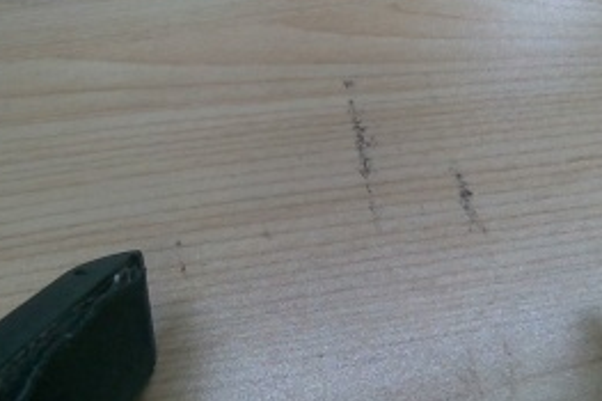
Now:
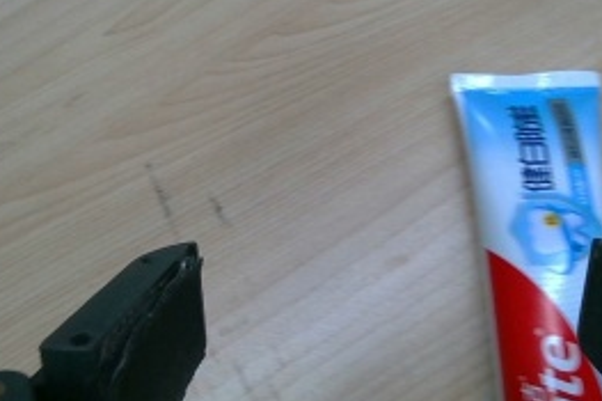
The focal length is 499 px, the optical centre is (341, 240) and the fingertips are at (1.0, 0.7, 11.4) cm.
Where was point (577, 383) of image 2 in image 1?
out of view
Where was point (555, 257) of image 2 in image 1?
out of view
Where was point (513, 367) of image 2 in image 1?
out of view
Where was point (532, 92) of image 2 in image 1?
out of view
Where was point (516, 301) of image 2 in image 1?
out of view
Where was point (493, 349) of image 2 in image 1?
out of view
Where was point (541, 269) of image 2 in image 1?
out of view
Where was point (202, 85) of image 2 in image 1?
[466, 3]
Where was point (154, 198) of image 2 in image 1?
[347, 137]
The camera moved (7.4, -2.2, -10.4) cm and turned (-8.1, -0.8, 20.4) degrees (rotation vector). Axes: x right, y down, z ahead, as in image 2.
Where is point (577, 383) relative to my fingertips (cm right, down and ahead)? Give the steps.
Same point in image 1: out of view, so can't triangulate
Estimated depth ~ 14.4 cm
Right of the camera = (x - centre x) * depth / focal length = (577 - 341) * 14.4 / 499 = 6.8 cm
Down from the camera = (y - centre y) * depth / focal length = (383 - 240) * 14.4 / 499 = 4.1 cm
Offset = (right, down, depth) - fingertips = (6.8, 4.1, 14.4) - (1.0, 0.7, 11.4) = (5.8, 3.4, 3.0) cm
Would the fingertips close on that exact spot? no
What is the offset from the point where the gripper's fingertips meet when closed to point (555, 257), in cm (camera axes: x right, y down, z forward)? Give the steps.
Same point in image 1: out of view, so can't triangulate
Estimated depth ~ 16.1 cm
Right of the camera = (x - centre x) * depth / focal length = (555 - 341) * 16.1 / 499 = 6.9 cm
Down from the camera = (y - centre y) * depth / focal length = (257 - 240) * 16.1 / 499 = 0.5 cm
Offset = (right, down, depth) - fingertips = (6.9, 0.5, 16.1) - (1.0, 0.7, 11.4) = (5.9, -0.2, 4.7) cm
Would the fingertips close on that exact spot? no
